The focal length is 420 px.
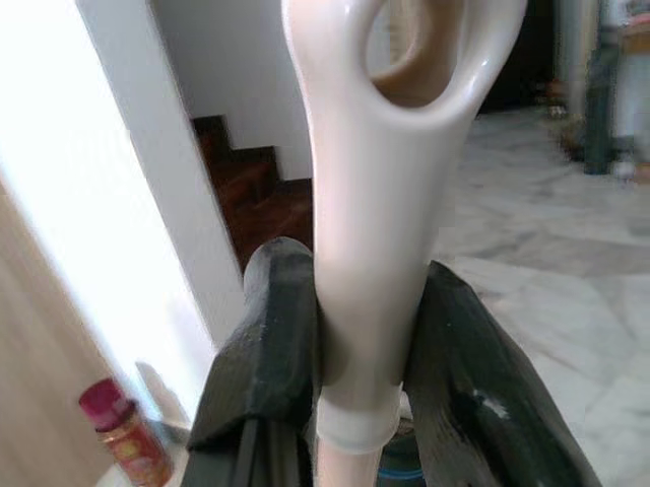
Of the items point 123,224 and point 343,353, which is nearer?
point 343,353

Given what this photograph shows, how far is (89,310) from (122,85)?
57.8cm

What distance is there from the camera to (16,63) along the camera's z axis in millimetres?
671

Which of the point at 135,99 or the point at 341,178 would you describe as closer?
the point at 341,178

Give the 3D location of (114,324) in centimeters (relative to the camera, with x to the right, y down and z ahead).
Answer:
(-50.5, 18.7, 96.7)

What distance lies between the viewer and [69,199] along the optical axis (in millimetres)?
801

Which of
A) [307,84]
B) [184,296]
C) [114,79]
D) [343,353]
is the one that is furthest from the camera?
[184,296]

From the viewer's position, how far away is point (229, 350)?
0.064 meters

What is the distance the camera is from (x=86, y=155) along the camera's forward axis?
712 millimetres

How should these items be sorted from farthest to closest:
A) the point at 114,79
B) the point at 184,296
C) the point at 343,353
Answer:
the point at 184,296 > the point at 114,79 > the point at 343,353

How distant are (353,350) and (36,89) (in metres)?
0.827

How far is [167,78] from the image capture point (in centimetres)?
73.5

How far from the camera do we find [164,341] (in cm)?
91.2

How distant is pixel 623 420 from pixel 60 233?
1.291m

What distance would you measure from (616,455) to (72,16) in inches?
49.48

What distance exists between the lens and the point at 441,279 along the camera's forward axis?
80 mm

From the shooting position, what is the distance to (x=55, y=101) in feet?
2.220

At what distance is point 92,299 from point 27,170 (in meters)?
0.312

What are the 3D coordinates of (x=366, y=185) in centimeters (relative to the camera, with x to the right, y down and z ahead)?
(0.5, -0.9, 5.9)

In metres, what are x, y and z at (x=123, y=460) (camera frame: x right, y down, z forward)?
(-0.475, 0.499, 0.951)

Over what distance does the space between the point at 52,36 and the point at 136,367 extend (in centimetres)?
75.2

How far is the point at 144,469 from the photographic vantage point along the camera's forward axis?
97.5 cm

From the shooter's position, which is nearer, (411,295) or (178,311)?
(411,295)
